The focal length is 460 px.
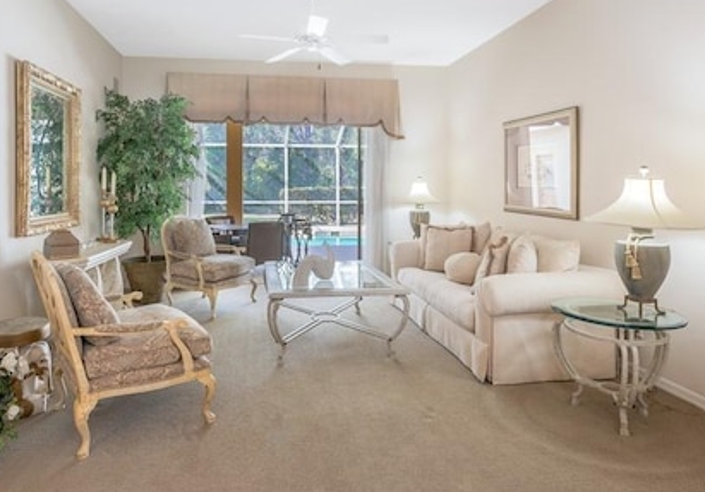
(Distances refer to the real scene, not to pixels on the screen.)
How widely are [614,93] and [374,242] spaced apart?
3.29m

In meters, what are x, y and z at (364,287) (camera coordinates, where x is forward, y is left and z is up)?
(3.69, -0.06, -0.30)

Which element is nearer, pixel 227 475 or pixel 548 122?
pixel 227 475

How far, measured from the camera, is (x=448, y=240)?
4.63 metres

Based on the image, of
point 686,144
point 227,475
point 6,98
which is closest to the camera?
point 227,475

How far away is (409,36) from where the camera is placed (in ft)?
16.1

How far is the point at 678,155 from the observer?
10.6 feet

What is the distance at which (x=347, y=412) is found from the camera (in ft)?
9.34

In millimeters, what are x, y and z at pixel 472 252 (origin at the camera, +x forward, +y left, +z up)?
(4525, -1056, -35)

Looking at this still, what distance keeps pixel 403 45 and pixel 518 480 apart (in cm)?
439

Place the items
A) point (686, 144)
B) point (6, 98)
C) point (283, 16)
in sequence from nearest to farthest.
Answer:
point (6, 98), point (686, 144), point (283, 16)

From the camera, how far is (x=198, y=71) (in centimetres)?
537

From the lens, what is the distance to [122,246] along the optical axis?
411 cm

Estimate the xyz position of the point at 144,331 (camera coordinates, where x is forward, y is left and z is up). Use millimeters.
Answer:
(2359, 1115, -454)

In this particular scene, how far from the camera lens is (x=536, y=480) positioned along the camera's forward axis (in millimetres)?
2358

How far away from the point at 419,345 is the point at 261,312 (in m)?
1.62

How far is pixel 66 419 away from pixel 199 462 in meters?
0.95

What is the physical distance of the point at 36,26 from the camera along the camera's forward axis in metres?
2.98

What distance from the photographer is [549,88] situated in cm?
430

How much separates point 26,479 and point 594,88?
14.6ft

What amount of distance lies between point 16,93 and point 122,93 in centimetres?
269

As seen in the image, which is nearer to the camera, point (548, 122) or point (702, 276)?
point (702, 276)
